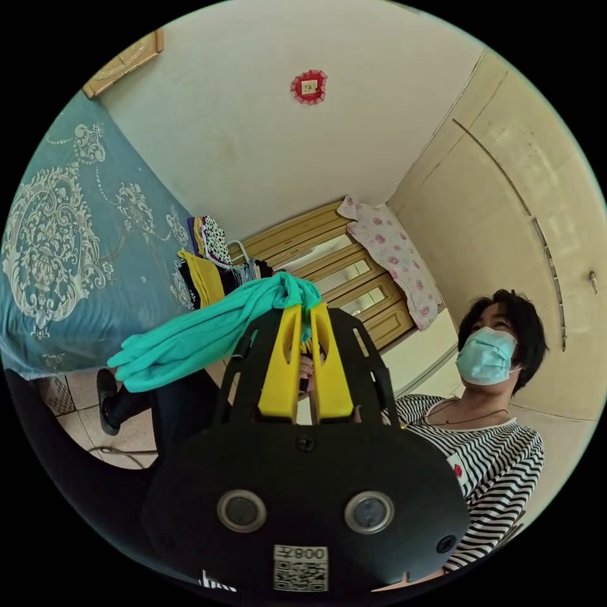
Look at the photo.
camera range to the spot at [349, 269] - 204 cm
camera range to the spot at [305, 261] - 203 cm
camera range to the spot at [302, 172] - 138 cm
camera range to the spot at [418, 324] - 181 cm
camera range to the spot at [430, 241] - 230 cm
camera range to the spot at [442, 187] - 159 cm
